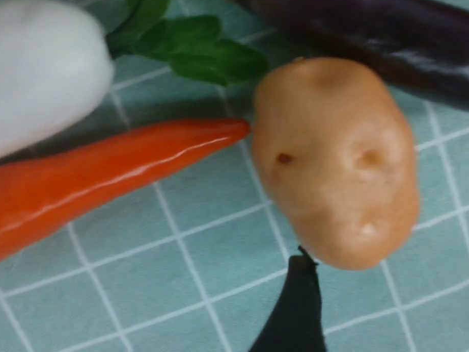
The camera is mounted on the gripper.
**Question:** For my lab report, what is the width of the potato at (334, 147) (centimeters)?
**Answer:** It's about 6.1 centimeters across.

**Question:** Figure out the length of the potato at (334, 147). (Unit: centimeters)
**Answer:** I make the potato at (334, 147) about 8.7 centimeters.

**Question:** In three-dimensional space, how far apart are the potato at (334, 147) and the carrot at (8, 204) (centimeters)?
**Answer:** That's roughly 13.8 centimeters.

